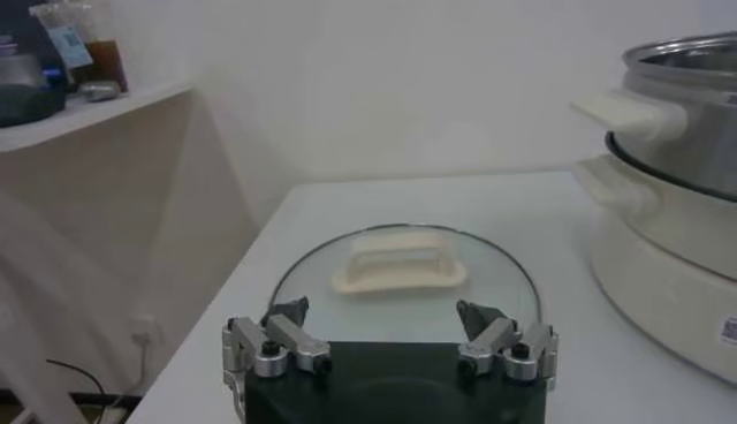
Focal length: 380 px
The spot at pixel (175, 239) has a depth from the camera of 83 cm.
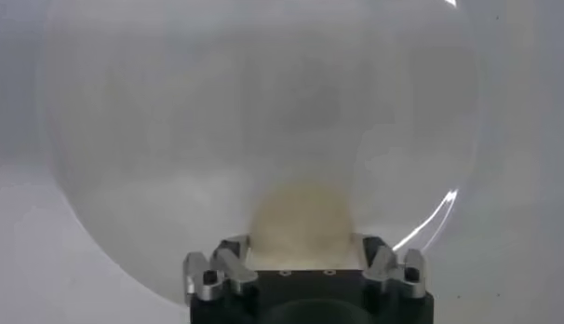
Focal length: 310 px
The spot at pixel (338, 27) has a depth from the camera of 24 cm.
